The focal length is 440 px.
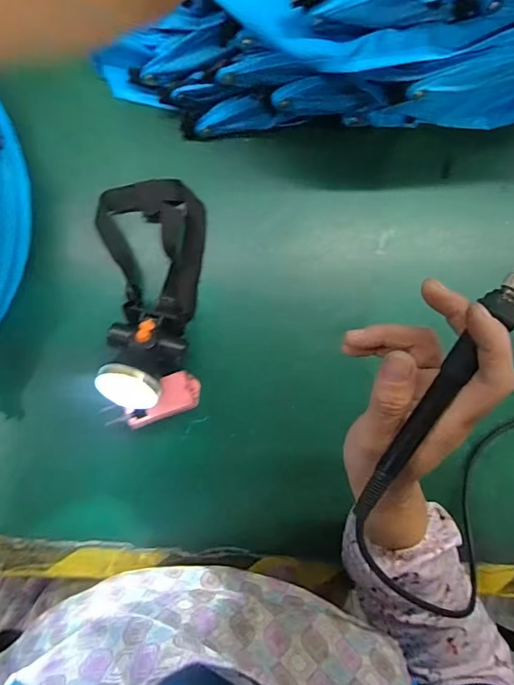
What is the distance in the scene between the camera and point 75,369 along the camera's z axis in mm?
432

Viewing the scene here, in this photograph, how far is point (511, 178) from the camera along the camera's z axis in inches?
18.39

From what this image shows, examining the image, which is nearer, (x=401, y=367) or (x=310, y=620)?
(x=401, y=367)

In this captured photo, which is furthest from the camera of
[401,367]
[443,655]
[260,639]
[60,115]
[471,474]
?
[60,115]

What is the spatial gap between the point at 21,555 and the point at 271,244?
0.38 meters

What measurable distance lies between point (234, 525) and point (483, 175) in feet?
1.45

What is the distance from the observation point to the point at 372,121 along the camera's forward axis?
0.45m

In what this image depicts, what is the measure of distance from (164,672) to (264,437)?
0.795 feet

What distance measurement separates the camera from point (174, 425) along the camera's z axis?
0.43 meters

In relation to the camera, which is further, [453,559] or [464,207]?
[464,207]

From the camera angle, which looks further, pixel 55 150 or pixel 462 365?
pixel 55 150

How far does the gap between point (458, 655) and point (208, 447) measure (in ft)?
0.84

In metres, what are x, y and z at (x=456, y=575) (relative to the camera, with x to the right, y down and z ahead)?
(0.150, 0.175, 0.331)

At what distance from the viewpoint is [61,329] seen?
1.437 ft

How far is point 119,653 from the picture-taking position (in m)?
0.23

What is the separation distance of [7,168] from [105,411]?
247mm

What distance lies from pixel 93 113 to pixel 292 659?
1.703 ft

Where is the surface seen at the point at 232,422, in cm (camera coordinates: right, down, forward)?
(-2.4, 7.8, 43.3)

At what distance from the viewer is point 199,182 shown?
1.550 ft

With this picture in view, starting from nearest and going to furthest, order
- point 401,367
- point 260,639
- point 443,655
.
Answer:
point 401,367
point 260,639
point 443,655

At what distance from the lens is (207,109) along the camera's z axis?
450 mm

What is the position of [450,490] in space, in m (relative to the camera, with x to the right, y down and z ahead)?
(0.184, 0.141, 0.419)

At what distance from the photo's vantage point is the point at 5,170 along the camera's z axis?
41.2 cm
